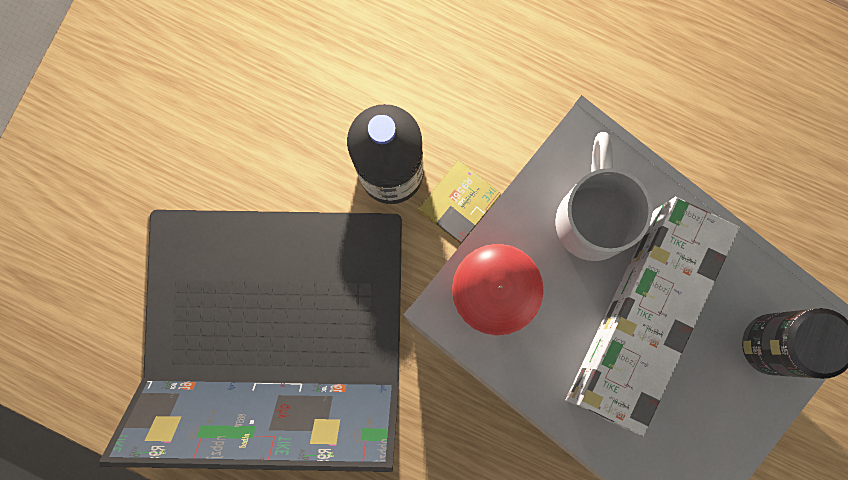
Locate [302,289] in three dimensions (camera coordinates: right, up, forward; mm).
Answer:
(-163, -67, 1539)

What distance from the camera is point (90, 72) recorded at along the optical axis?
1.582 meters

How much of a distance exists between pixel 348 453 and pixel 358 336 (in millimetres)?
215

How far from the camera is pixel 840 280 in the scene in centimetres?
154.7

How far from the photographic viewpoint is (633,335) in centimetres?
90.2

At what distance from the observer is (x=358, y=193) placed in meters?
1.563

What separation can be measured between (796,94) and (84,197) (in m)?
0.987

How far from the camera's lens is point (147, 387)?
150.2 centimetres

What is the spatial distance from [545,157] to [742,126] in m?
0.655

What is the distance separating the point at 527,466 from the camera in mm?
1526

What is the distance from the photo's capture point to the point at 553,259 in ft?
3.281

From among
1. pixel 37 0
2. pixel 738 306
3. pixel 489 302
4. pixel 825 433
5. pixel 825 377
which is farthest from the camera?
pixel 37 0

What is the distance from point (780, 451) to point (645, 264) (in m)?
0.736

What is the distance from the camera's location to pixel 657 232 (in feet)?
3.017

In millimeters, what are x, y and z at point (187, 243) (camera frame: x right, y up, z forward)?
(-320, -5, 1546)

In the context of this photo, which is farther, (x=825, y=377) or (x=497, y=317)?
(x=497, y=317)

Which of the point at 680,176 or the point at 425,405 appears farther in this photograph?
the point at 425,405
